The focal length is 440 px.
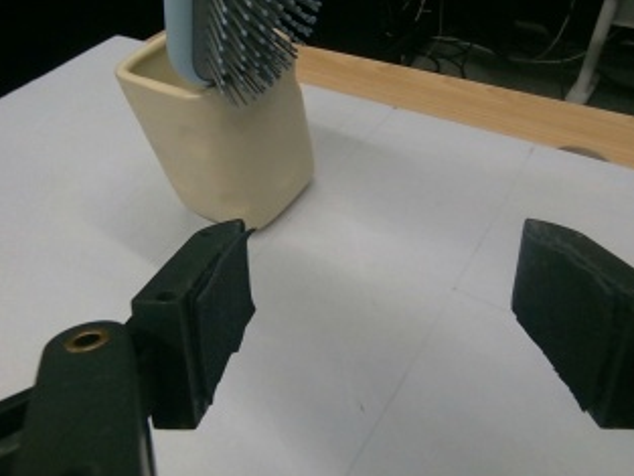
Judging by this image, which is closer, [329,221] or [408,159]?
[329,221]

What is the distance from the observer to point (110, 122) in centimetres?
42.7

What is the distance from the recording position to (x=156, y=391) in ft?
0.246

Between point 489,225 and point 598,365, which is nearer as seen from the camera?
point 598,365

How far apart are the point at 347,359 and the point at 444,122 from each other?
22.0 centimetres

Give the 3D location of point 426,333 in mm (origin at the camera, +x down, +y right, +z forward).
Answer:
(51, 59, 231)

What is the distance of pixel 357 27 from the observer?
1651 mm

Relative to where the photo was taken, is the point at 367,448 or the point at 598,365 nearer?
the point at 598,365

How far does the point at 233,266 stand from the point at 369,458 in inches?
5.69

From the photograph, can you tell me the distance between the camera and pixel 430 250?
268 millimetres

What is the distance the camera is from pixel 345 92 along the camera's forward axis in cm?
44.3

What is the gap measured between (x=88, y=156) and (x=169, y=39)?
0.244 m

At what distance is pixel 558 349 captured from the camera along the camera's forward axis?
0.083 meters

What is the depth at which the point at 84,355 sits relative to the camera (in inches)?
2.58

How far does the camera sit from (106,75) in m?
0.497

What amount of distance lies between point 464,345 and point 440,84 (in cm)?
29.6

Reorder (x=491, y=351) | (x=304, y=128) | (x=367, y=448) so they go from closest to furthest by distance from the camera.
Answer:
1. (x=367, y=448)
2. (x=491, y=351)
3. (x=304, y=128)

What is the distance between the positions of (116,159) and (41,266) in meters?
0.115

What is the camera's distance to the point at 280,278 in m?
0.272

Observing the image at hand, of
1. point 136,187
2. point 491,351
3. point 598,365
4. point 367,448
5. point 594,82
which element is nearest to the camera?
point 598,365

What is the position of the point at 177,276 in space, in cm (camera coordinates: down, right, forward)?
(0.7, -2.4, 7.9)

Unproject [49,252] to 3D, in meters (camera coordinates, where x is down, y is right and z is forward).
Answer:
(0.010, -0.185, 0.319)

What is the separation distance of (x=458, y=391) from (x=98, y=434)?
19.0 centimetres
